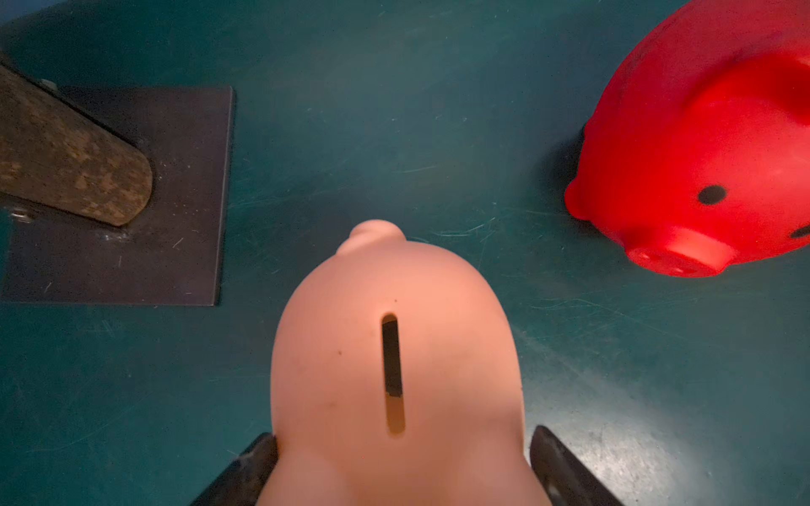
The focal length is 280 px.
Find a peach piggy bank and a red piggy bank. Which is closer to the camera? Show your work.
Peach piggy bank: at (406, 331), depth ≈ 8.8 cm
Red piggy bank: at (690, 185), depth ≈ 11.2 cm
Comparison: 8.8 < 11.2
Answer: peach piggy bank
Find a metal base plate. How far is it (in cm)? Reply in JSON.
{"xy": [74, 259], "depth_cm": 18.6}
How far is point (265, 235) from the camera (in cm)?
18.8
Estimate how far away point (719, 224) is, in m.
0.11
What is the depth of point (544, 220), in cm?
18.6
